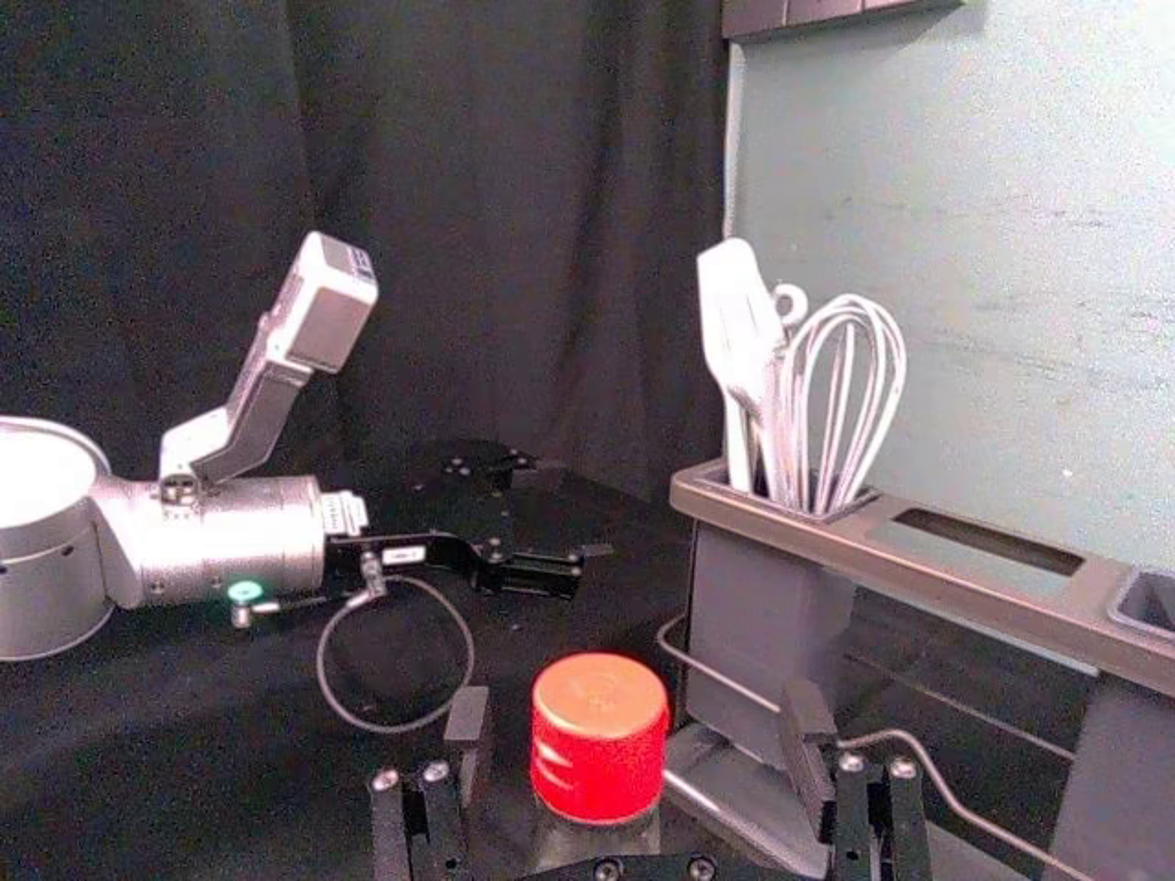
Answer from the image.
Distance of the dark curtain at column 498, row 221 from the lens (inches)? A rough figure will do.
32 in
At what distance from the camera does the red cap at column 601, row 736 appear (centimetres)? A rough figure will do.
14 cm
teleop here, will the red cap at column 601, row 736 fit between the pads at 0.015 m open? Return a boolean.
false
